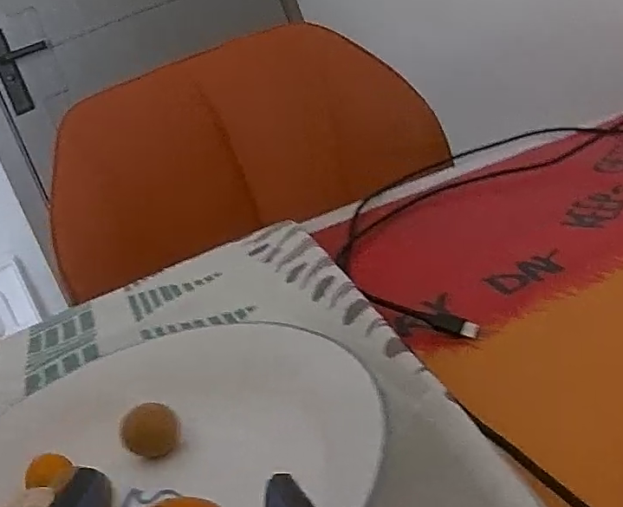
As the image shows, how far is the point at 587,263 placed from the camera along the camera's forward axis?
350 mm

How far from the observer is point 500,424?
25.4 cm

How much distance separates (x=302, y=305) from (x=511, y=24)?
28.93 inches

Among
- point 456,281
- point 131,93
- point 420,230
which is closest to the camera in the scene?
point 456,281

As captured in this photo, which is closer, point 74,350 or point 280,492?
point 280,492

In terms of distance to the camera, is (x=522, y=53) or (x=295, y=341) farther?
(x=522, y=53)

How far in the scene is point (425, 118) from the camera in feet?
2.445

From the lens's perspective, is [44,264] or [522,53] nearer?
[522,53]

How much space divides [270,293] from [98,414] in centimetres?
15.1

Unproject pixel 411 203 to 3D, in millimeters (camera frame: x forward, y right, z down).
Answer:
(510, 79, -40)

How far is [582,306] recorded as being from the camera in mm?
314

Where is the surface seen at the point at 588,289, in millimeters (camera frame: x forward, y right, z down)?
(326, 150, 15)

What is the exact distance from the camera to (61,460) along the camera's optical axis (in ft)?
0.868

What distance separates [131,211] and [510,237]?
0.450 meters

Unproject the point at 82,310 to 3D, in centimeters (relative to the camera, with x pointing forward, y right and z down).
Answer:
(49.5, -18.2, 4.4)

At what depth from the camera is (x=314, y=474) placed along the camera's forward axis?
8.61 inches

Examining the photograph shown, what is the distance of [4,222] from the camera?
156.6cm

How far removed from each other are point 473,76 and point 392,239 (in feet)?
2.382

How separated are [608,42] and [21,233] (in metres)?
1.440

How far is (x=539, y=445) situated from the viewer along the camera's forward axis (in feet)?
0.772

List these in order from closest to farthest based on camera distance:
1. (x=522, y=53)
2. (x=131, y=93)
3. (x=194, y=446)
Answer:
(x=194, y=446)
(x=131, y=93)
(x=522, y=53)

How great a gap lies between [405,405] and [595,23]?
69.4 cm

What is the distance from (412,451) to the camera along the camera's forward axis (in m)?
0.232
